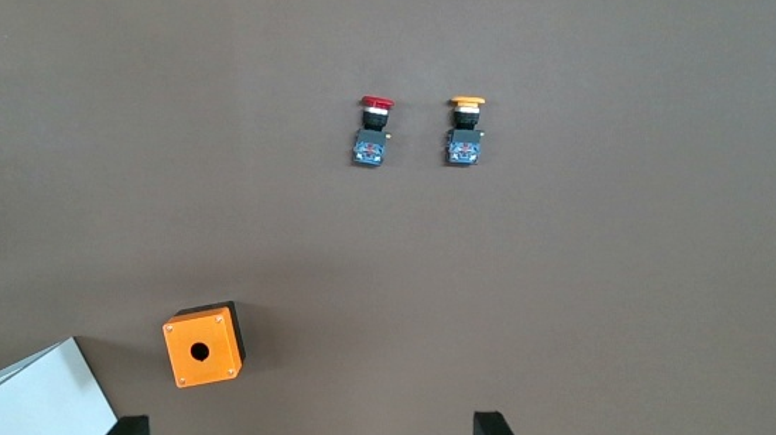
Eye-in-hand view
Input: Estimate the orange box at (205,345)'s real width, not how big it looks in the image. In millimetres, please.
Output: Around 85 millimetres across.
